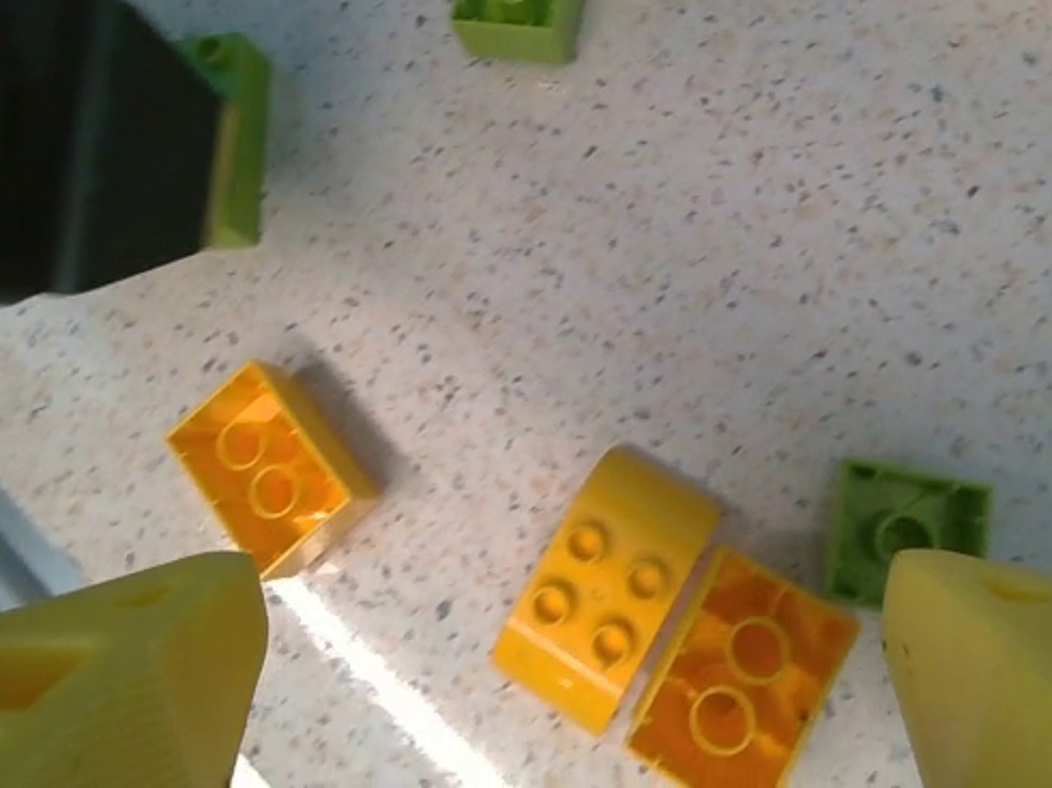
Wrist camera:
Query: Going by the image alone, is the small green square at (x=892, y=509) on the right or the left of the yellow lego at (x=587, y=617)?
Result: right
Query: Given a maximum jaw aperture of 2.8 inches, is the yellow lego at (x=587, y=617) narrow enough to be grasped between the jaws? Reply YES or NO.
Result: YES
